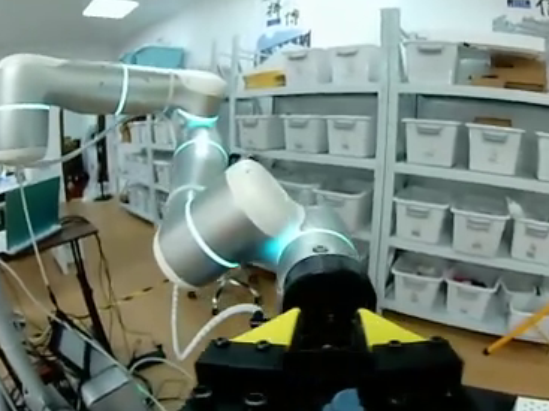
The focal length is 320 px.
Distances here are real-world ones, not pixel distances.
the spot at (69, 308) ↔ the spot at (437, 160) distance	2.6 m.
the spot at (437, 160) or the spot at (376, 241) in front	The spot at (437, 160).
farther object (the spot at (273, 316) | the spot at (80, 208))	The spot at (80, 208).
